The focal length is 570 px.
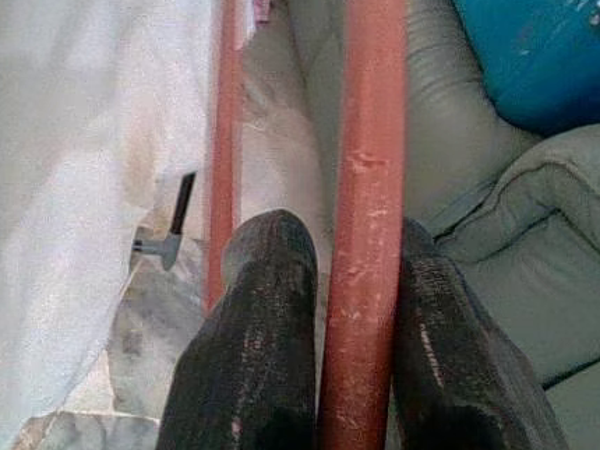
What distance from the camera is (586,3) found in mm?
573

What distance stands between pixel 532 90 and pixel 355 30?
620mm

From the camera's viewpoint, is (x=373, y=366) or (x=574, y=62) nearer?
(x=373, y=366)

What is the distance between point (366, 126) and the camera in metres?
0.070

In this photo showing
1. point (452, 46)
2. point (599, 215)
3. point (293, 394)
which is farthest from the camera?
point (452, 46)

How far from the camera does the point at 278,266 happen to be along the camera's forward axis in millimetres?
77

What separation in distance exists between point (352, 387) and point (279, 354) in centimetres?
1.1

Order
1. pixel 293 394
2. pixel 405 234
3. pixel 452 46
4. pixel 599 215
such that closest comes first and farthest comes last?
pixel 293 394, pixel 405 234, pixel 599 215, pixel 452 46

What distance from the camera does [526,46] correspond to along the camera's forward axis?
0.640 m

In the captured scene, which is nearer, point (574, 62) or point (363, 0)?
point (363, 0)

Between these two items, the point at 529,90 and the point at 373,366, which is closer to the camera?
the point at 373,366

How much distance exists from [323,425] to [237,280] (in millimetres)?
21

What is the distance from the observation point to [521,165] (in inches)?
23.72

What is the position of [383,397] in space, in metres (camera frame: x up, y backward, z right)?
(-0.021, -0.069, 0.010)

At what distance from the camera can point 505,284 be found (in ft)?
2.088

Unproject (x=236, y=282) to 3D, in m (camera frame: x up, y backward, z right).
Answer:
(-0.008, -0.075, -0.008)

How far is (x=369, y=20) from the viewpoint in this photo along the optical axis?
3.02 inches

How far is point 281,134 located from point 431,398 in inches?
43.26

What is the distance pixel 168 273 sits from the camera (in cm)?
87.3

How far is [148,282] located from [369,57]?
2.695 ft

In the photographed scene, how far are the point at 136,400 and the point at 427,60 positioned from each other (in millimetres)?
599

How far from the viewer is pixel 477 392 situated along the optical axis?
0.199ft

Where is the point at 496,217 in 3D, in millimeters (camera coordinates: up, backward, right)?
(8, -635, 217)
